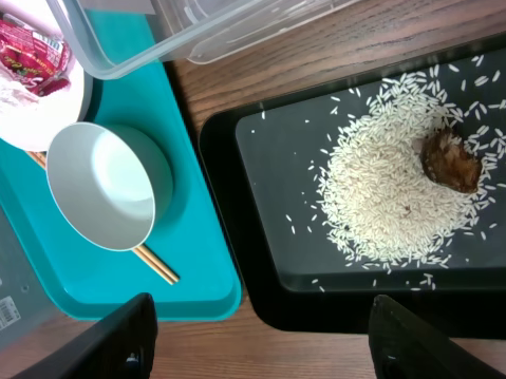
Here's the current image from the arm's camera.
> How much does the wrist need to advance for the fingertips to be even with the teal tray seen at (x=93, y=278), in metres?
0.267 m
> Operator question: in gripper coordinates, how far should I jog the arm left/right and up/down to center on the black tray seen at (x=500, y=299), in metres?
right by 0.172 m, down by 0.104 m
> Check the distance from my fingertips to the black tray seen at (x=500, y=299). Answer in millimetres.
233 mm
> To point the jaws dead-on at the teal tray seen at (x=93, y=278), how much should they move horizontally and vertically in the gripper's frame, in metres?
left by 0.211 m, down by 0.209 m
